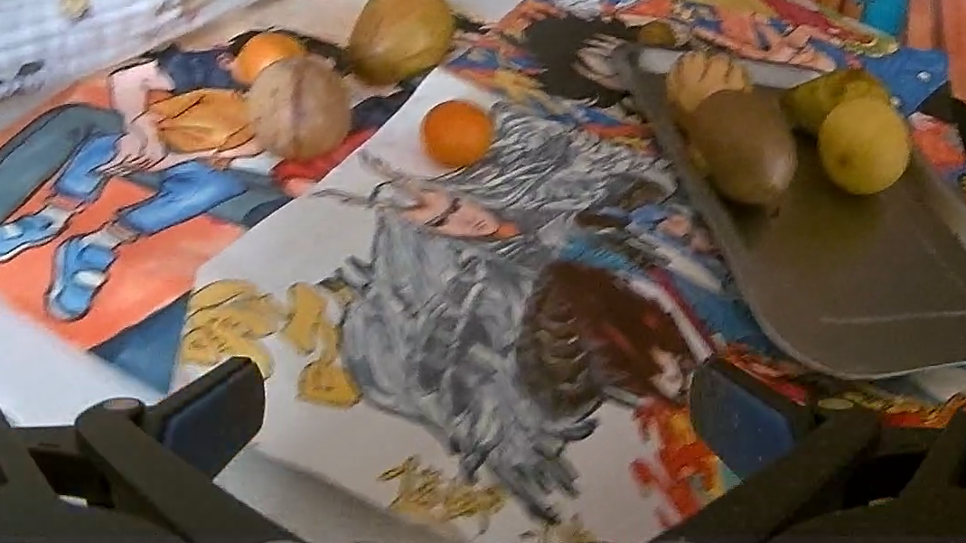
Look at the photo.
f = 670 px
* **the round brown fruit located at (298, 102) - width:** 1.7 inches
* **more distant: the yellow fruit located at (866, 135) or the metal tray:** The yellow fruit
